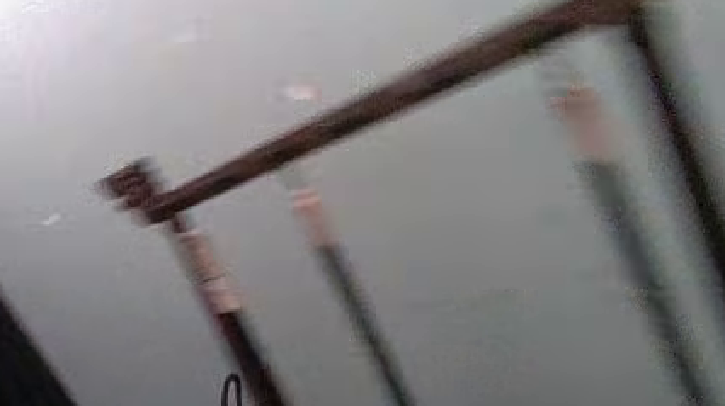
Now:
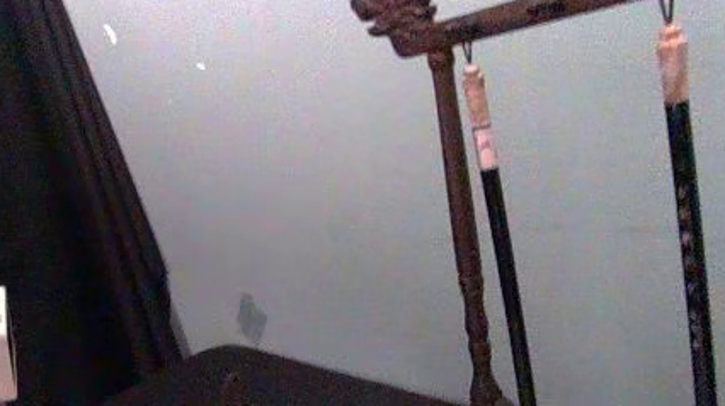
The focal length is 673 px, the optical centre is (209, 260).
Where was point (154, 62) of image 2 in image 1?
[15, 220]
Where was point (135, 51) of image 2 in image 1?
[0, 210]
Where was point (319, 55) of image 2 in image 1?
hidden
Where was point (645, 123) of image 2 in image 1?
[398, 220]
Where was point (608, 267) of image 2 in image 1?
[416, 345]
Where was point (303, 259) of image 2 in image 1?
[185, 377]
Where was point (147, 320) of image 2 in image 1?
out of view
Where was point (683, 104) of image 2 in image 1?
[331, 248]
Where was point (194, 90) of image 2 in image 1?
[55, 240]
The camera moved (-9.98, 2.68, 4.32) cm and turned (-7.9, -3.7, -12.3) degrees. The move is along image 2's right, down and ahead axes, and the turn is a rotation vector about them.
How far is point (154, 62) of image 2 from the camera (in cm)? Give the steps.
Match in image 1: (15, 220)
Lens distortion: small
Corrected for the turn = (15, 220) rotated by (7.9, 3.7, 12.3) degrees = (80, 91)
Disparity in x = 80 - 154 = -74 px
Pixels from centre = 80 - 209 = -129 px
Depth = (focal length × move right - pixels from centre × move ahead) / disparity = (673 × (-9.98) - (-129) × 4.32) / (-74) = (-6716.54 - (-557.28)) / (-74) = -6159.26 / (-74) = 83.2 cm
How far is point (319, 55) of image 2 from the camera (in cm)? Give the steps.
Match in image 1: hidden, so can't triangulate
Estimated depth ≈ 61.4 cm
